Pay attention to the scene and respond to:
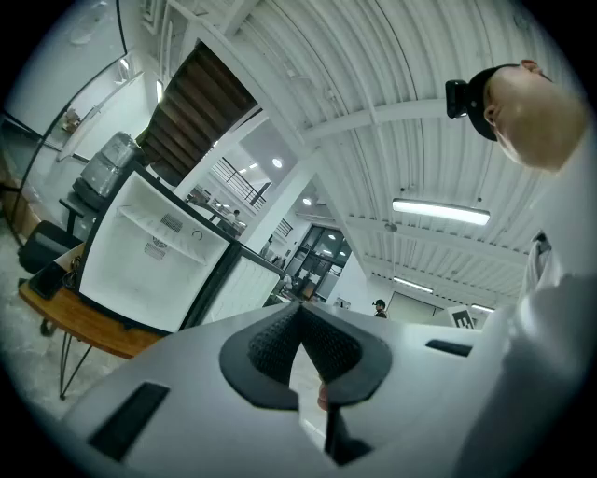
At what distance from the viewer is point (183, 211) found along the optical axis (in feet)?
1.124

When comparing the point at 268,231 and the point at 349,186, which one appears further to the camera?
the point at 349,186

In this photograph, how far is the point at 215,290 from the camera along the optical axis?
0.406 meters

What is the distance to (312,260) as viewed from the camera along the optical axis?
4.434 metres

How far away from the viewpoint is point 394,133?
1145 millimetres

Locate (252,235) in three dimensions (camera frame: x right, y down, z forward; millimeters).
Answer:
(-502, -19, 1463)

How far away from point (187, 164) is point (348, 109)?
2.936 metres

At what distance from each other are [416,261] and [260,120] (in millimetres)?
4304

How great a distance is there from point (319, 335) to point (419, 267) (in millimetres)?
4400

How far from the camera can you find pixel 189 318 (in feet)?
1.224

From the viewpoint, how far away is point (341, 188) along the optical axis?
2.425 metres

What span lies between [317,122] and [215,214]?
1.762 meters

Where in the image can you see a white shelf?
(164,224)

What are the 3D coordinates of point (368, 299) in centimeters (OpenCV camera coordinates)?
(241.7, 214.5, 436.1)

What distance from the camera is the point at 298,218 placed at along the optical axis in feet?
14.431

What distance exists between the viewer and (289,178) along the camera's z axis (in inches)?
69.34

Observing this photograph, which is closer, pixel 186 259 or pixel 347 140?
pixel 186 259

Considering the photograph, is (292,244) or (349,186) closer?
(349,186)
